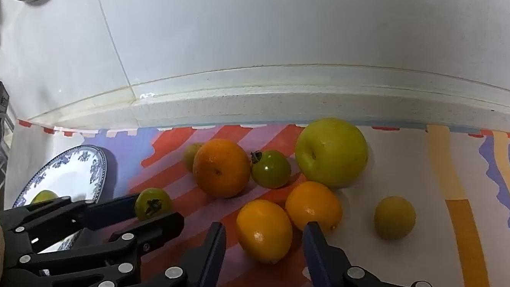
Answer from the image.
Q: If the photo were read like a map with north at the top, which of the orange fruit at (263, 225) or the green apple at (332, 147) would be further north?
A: The green apple.
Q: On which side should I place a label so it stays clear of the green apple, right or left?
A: Left.
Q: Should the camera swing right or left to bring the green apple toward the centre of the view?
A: Right.
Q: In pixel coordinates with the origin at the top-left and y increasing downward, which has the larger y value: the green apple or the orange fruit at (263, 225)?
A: The orange fruit.
